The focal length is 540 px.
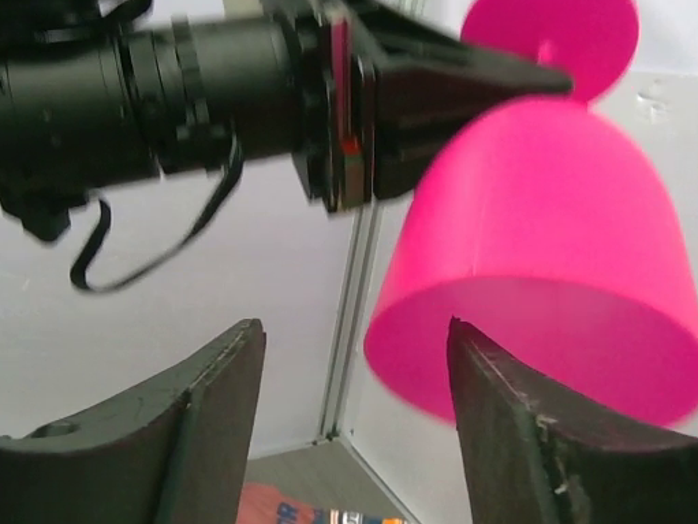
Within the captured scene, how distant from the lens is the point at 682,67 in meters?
0.447

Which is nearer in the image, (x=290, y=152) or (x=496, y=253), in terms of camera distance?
(x=496, y=253)

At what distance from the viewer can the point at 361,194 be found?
0.205m

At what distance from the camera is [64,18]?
0.180m

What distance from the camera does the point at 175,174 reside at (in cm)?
20.1

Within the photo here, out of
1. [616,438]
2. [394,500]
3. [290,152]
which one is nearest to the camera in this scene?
[616,438]

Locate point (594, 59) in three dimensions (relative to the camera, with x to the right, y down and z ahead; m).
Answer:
(0.105, -0.086, 0.226)

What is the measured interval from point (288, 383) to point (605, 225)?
30.00 inches

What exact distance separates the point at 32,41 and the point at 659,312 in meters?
0.201

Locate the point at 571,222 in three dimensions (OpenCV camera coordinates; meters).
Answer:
(0.051, -0.009, 0.123)

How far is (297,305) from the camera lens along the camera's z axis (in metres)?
0.802

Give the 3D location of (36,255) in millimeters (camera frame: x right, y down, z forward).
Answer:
(-349, -8, 603)

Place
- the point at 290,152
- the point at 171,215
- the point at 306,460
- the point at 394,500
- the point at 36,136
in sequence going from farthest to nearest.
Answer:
1. the point at 306,460
2. the point at 394,500
3. the point at 171,215
4. the point at 290,152
5. the point at 36,136

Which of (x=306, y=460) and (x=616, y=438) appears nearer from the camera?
(x=616, y=438)

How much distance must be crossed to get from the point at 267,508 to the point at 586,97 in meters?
0.589

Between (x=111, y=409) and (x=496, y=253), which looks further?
(x=496, y=253)

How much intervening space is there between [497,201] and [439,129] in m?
0.077

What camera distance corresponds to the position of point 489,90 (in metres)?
0.187

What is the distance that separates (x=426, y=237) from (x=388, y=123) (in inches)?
2.70

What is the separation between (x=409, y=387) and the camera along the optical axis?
5.73 inches

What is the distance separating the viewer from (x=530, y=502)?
77mm

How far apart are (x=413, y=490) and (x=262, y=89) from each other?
26.59 inches

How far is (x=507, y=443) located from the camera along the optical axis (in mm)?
89
